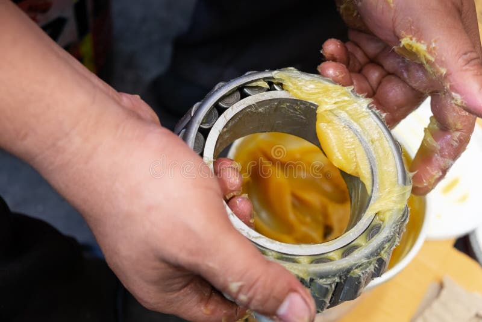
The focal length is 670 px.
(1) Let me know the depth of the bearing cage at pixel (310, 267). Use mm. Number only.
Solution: 316
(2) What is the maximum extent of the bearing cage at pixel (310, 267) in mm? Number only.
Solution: 120
